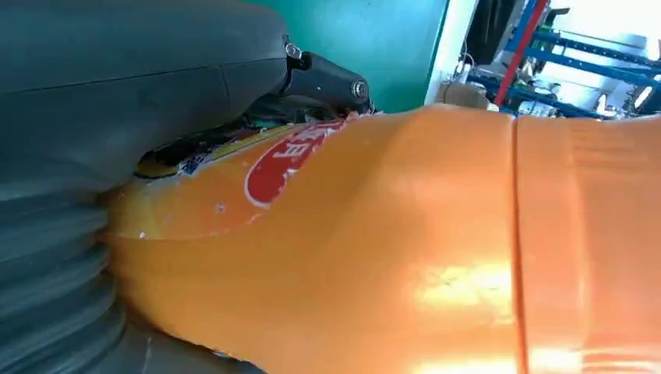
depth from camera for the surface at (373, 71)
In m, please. 0.592 m
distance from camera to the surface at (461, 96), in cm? 103.5 cm
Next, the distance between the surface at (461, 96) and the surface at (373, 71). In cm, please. 55.5 cm
